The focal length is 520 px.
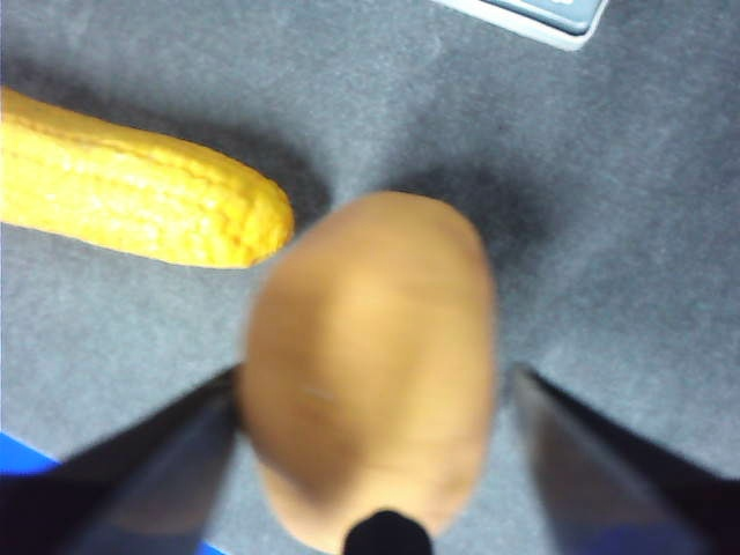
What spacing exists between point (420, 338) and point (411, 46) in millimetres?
92

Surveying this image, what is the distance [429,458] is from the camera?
103 mm

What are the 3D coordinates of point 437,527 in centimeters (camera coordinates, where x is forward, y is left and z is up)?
(11.1, -1.2, -5.4)

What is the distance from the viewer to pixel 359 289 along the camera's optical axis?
0.333 ft

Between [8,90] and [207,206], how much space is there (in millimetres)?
76

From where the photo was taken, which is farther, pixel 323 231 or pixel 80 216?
pixel 80 216

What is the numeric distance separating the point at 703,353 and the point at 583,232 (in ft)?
0.158

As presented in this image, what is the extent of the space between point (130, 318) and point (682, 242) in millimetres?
177

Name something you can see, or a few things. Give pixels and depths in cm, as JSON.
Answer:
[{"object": "potato", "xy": [370, 346], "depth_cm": 10.0}]

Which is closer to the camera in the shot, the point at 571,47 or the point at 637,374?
the point at 571,47

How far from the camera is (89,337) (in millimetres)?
187

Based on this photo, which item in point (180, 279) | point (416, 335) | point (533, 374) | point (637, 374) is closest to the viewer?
point (416, 335)

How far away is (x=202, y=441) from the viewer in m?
0.104

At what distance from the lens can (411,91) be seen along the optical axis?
0.497 ft

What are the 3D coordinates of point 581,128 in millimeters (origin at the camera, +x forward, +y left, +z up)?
(145, -56, 41)

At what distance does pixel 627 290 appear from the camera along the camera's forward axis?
0.150 m

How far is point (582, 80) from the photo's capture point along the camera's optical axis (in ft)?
0.468

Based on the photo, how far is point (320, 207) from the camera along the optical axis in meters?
0.162
